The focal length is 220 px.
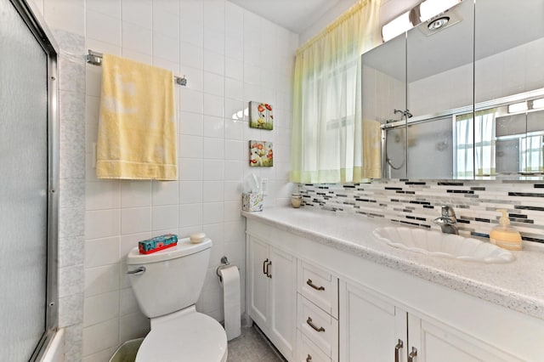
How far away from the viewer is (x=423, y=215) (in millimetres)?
1158

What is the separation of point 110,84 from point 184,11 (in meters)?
0.75

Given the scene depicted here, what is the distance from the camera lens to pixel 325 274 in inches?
40.4

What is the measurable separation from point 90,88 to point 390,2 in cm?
182

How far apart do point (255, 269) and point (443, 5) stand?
6.16ft

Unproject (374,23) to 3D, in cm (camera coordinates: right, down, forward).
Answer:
(63, -98, 134)

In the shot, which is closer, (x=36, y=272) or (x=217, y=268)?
(x=36, y=272)

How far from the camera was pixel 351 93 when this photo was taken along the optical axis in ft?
4.87

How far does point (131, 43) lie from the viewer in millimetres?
1310

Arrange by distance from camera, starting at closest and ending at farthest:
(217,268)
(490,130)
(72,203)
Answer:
(490,130) → (72,203) → (217,268)

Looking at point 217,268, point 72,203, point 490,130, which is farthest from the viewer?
point 217,268

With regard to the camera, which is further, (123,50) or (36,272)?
(123,50)

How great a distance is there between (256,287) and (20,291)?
119 centimetres

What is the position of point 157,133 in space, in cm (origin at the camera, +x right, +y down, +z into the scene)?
(-69, -28, 130)

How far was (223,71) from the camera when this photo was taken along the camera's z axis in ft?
5.32

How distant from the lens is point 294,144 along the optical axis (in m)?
1.94

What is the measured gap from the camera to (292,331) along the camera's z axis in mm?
1222

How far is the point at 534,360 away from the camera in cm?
50

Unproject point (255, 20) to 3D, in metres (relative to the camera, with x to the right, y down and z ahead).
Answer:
(-0.14, -1.31, 1.77)

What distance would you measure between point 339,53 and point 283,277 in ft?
5.13

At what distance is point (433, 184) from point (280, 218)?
864 millimetres

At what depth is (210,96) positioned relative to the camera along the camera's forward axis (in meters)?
1.56
